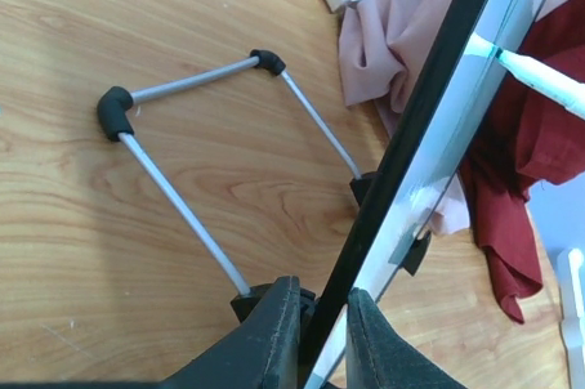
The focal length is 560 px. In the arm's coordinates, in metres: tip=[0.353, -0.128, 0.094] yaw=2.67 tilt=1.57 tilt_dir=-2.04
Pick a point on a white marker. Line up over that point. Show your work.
White marker: pixel (575, 95)
Where the gripper would land: (322, 296)
Gap right in the image ≈ 0.044 m
Gap up in the image ≈ 0.073 m
Image right, in the arm's axes = (cos(yaw), sin(yaw)) = (cos(2.67), sin(2.67)) = (-0.891, 0.454)
Image up, in the arm's axes = (-sin(yaw), cos(yaw)) = (-0.454, -0.891)
Move = gap right × image right + gap up × image up = 0.044 × (-0.891, 0.454) + 0.073 × (-0.454, -0.891) = (-0.072, -0.045) m
Goal = tip + move = (0.353, -0.128) + (-0.072, -0.045) = (0.281, -0.173) m
Distance to move = √((-0.072)² + (-0.045)²) = 0.085 m
Lined up before the move (within 0.02 m)? 0.085 ≥ 0.02, so no
